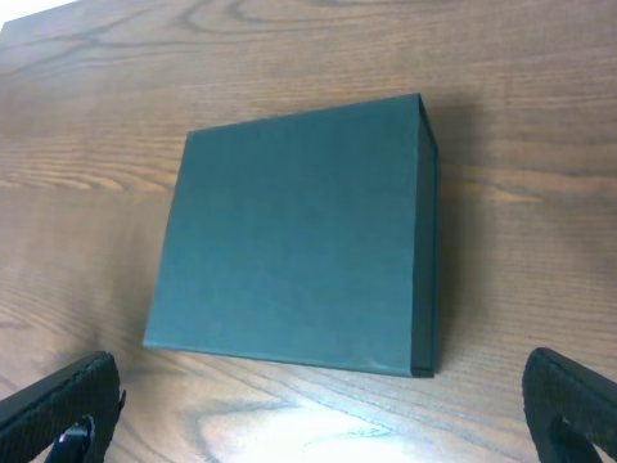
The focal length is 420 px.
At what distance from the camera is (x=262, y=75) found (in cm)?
46.7

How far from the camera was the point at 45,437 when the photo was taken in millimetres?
72

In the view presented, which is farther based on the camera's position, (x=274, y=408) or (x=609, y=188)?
(x=274, y=408)

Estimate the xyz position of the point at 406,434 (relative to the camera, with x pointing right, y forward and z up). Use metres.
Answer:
(0.070, 0.295, -0.144)

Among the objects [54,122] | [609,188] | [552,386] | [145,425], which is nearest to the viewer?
[552,386]

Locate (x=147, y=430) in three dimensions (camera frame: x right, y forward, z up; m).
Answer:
(-0.151, 0.390, -0.186)

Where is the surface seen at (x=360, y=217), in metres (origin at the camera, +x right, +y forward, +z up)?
(0.034, 0.267, 0.009)

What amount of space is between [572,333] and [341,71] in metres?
0.309

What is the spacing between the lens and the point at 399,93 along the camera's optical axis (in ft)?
1.258

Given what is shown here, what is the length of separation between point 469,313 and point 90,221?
45.1 cm

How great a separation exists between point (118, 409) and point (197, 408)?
30.5cm

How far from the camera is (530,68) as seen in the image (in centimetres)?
33.6

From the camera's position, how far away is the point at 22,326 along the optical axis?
1.688 ft

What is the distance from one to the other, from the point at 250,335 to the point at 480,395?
16.2 cm

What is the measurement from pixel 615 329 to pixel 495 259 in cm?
8.4

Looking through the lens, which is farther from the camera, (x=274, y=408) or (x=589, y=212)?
(x=274, y=408)

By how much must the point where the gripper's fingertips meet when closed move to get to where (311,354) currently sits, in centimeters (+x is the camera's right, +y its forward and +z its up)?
(0.1, 15.8, -4.0)

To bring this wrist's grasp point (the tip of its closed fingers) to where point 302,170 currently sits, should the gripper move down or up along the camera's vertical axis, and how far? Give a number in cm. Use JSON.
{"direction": "up", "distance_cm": 7.8}

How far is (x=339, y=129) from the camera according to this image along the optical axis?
11.61 inches

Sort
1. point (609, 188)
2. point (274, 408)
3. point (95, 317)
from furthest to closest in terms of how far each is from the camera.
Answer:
1. point (95, 317)
2. point (274, 408)
3. point (609, 188)

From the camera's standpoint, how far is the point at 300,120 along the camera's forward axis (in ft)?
1.027

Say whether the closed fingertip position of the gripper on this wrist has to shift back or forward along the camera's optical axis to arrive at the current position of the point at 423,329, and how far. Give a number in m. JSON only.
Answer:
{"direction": "forward", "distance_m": 0.164}

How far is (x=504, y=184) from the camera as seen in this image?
0.317 m

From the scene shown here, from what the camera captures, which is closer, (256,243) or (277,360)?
(277,360)

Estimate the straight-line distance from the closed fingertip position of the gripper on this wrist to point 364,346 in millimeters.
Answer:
153

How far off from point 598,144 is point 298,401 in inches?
11.77

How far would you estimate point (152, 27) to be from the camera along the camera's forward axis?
0.595m
